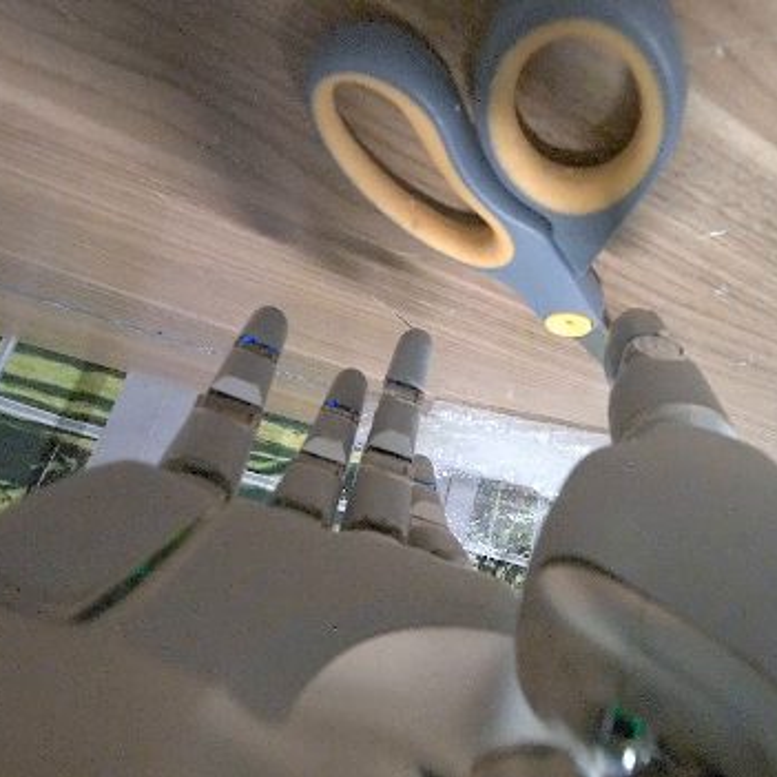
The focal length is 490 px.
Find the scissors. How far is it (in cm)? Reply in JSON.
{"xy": [550, 206], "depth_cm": 12.2}
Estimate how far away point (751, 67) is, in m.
0.094
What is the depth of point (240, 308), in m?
0.286
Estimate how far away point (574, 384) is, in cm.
28.2
